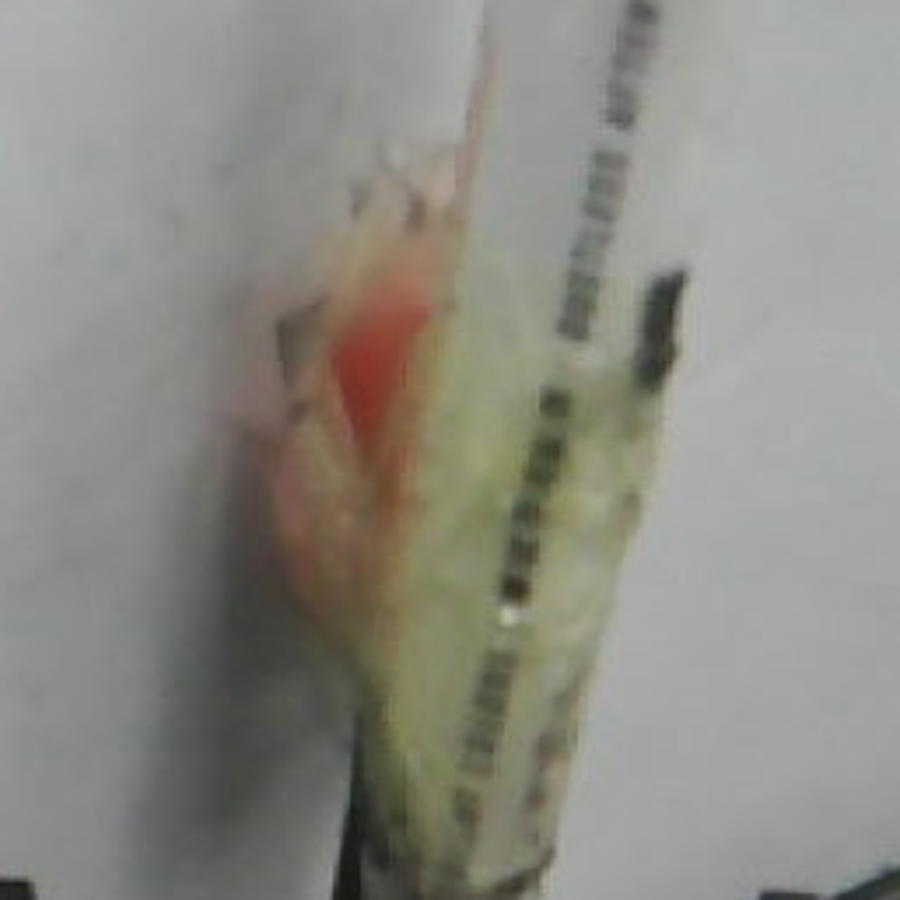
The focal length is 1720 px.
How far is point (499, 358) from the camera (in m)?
0.10
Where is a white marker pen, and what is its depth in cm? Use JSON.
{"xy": [527, 407], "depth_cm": 10.3}
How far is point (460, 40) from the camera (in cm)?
12.2
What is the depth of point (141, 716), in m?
0.13
